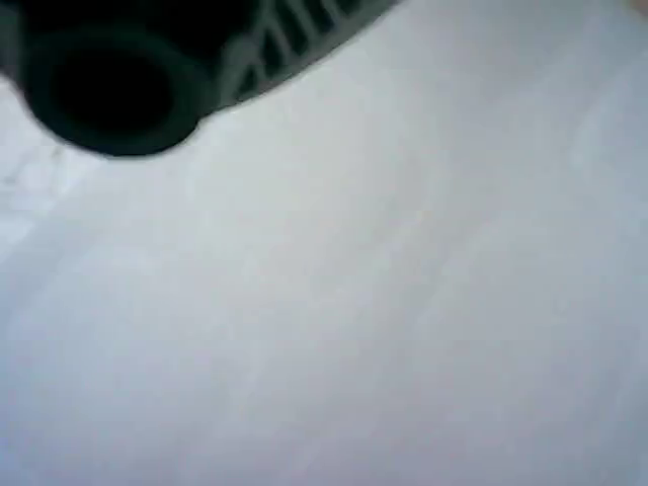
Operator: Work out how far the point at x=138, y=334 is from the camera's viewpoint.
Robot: approximately 25.7 cm
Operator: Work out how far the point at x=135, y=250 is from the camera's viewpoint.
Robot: approximately 25.0 cm
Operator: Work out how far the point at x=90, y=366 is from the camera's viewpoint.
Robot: approximately 25.7 cm
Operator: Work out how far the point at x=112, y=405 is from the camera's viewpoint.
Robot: approximately 26.1 cm
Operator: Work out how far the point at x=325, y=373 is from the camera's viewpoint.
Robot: approximately 26.6 cm
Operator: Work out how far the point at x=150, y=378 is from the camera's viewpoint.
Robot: approximately 26.0 cm
